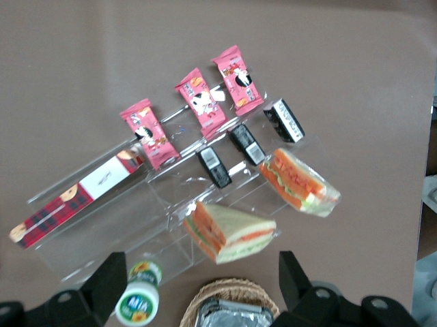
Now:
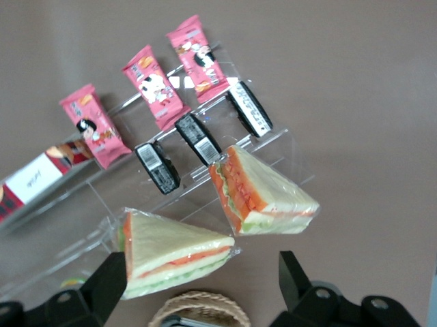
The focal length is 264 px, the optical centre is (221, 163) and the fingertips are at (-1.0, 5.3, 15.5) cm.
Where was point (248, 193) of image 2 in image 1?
[304, 181]
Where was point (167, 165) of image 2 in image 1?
[223, 164]
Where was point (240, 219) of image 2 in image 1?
[299, 200]
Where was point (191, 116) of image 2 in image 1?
[244, 125]
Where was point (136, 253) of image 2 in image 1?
[223, 227]
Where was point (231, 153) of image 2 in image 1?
[278, 154]
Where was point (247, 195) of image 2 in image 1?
[303, 182]
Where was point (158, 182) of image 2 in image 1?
[215, 178]
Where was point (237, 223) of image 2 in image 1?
[298, 203]
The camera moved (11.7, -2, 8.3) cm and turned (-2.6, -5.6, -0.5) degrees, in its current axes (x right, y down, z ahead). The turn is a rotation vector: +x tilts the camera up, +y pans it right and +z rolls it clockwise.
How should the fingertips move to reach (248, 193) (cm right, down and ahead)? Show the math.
Match in image 1: (304, 181)
Lens distortion: small
With the camera's turn undone = (304, 181) rotated by (2.6, 5.6, 0.5) degrees = (333, 170)
Disparity in x = 333 - 248 = 85 px
Pixels from centre = 333 - 221 = 112 px
Depth = (focal length * move right - pixels from centre * move ahead) / disparity = (264 * 11.7 - 112 * 8.3) / 85 = (3088.8 - 929.6) / 85 = 2159.2 / 85 = 25.4 cm
Right of the camera = (x - centre x) * depth / focal length = (248 - 221) * 25.4 / 264 = 2.6 cm
Down from the camera = (y - centre y) * depth / focal length = (193 - 163) * 25.4 / 264 = 2.9 cm
From the fingertips = (right, down, depth) - fingertips = (2.6, 2.9, 25.4) - (-1.0, 5.3, 15.5) = (3.6, -2.4, 9.9) cm
If I closed now, would that point be between the fingertips? no
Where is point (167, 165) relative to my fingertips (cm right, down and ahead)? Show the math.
Match in image 1: (223, 164)
Lens distortion: small
With the camera's turn undone = (223, 164) rotated by (2.6, 5.6, 0.5) degrees = (249, 152)
Disparity in x = 249 - 167 = 82 px
Pixels from centre = 249 - 221 = 28 px
Depth = (focal length * move right - pixels from centre * move ahead) / disparity = (264 * 11.7 - 28 * 8.3) / 82 = (3088.8 - 232.4) / 82 = 2856.4 / 82 = 34.8 cm
Right of the camera = (x - centre x) * depth / focal length = (167 - 221) * 34.8 / 264 = -7.1 cm
Down from the camera = (y - centre y) * depth / focal length = (165 - 163) * 34.8 / 264 = 0.3 cm
From the fingertips = (right, down, depth) - fingertips = (-7.1, 0.3, 34.8) - (-1.0, 5.3, 15.5) = (-6.1, -5.0, 19.3) cm
If I closed now, would that point be between the fingertips? no
